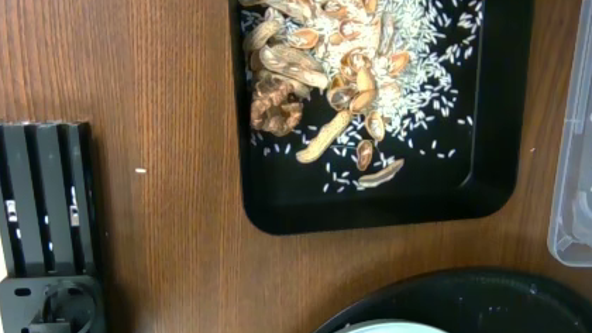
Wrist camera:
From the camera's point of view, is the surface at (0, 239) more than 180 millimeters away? yes
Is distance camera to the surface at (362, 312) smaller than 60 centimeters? yes
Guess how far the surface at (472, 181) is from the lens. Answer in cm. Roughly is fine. 35 centimeters, roughly.
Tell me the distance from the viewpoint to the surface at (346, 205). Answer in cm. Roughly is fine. It's roughly 34 centimeters from the lens.
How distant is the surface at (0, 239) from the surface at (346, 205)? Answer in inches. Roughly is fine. Close to 9 inches.
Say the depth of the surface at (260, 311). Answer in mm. Maybe 352 millimeters.
